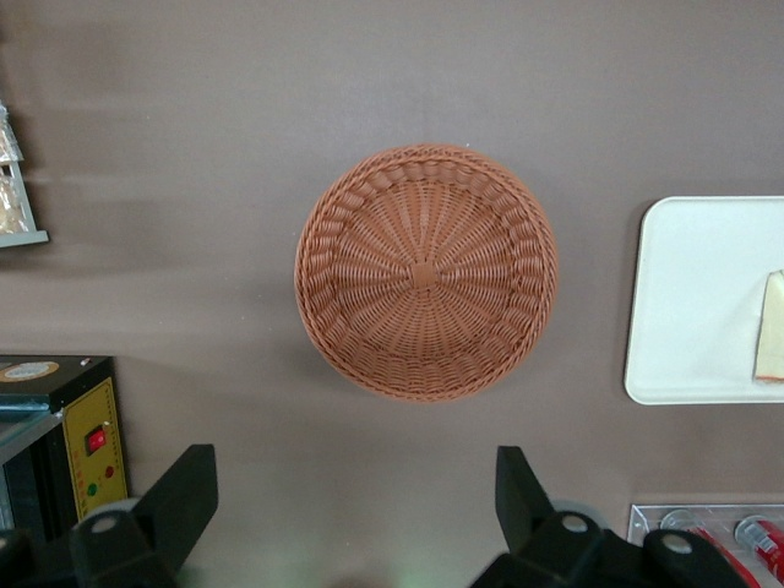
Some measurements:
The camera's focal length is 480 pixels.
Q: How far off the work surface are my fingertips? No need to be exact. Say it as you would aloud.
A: four hundred twenty-nine millimetres
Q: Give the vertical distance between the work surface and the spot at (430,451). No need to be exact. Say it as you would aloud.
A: zero millimetres
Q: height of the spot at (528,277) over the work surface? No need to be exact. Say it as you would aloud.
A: thirty-five millimetres
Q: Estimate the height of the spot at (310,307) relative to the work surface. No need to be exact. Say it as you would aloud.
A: fifty millimetres
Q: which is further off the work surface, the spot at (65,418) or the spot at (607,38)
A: the spot at (65,418)
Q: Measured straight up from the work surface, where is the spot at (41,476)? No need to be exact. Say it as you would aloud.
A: one hundred twenty-nine millimetres
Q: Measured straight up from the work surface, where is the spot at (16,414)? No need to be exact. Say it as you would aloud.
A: one hundred twenty-four millimetres
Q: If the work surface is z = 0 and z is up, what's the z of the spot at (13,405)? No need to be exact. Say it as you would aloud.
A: one hundred twenty-one millimetres
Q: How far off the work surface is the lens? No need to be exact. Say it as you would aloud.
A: five hundred seventy-six millimetres
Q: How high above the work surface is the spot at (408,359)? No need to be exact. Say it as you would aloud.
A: fifteen millimetres
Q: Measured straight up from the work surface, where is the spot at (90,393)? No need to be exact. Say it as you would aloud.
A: fifty-six millimetres
